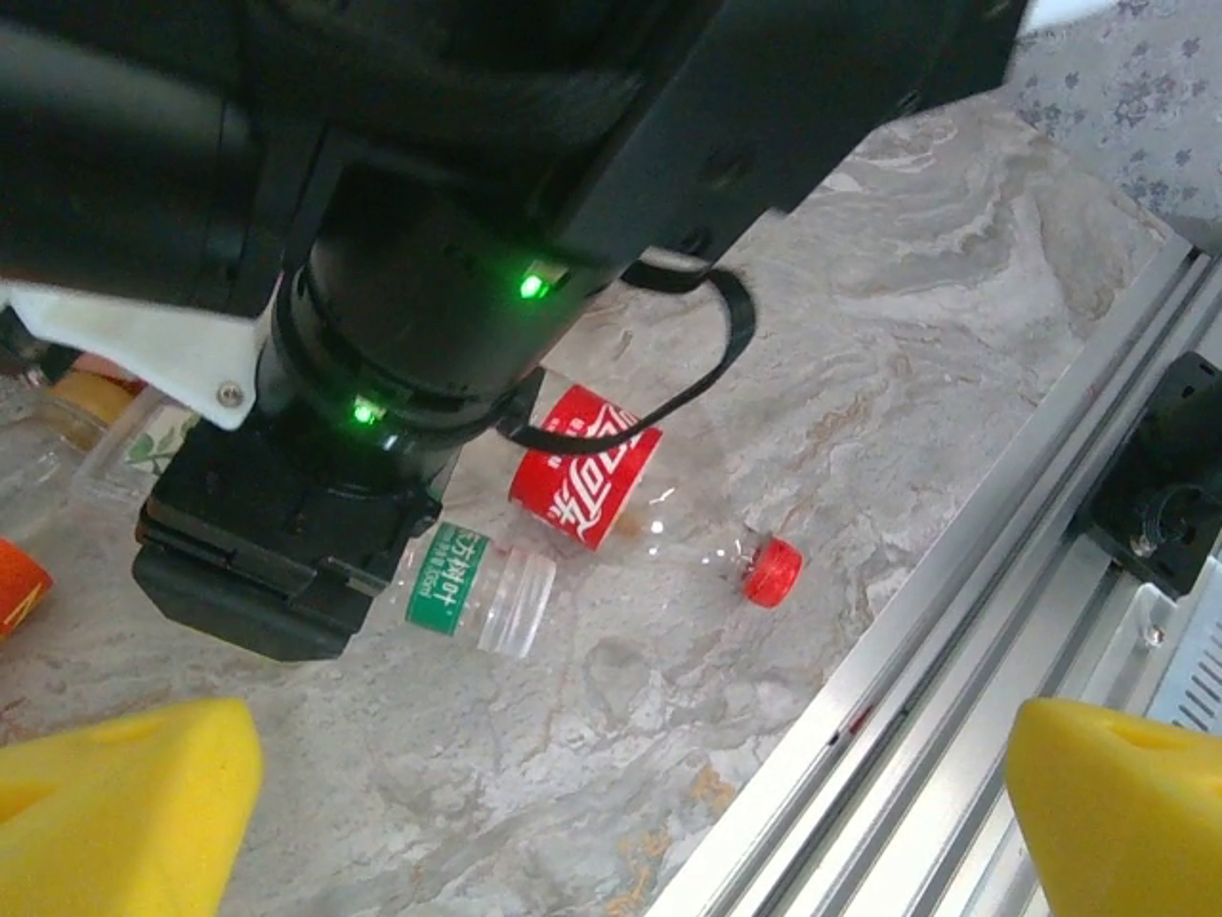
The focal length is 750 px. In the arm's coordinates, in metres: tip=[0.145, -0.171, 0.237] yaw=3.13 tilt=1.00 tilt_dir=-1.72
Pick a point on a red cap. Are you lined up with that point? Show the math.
Red cap: pixel (778, 562)
Where the gripper would land if lowered vertically: (504, 848)
Error right in the image ≈ 0.108 m
Error up in the image ≈ 0.112 m
Image right, in the arm's axes = (cos(yaw), sin(yaw)) = (cos(3.13), sin(3.13)) = (-1.000, 0.012)
Image up, in the arm's axes = (-sin(yaw), cos(yaw)) = (-0.012, -1.000)
Move = error right · image right + error up · image up = 0.108 · (-1.000, 0.012) + 0.112 · (-0.012, -1.000) = (-0.109, -0.111) m
Goal = tip + move = (0.145, -0.171) + (-0.109, -0.111) = (0.036, -0.282) m
Distance to move = √((-0.109)² + (-0.111)²) = 0.156 m
Lined up (within 0.02 m)? 0.156 ≥ 0.02, so no
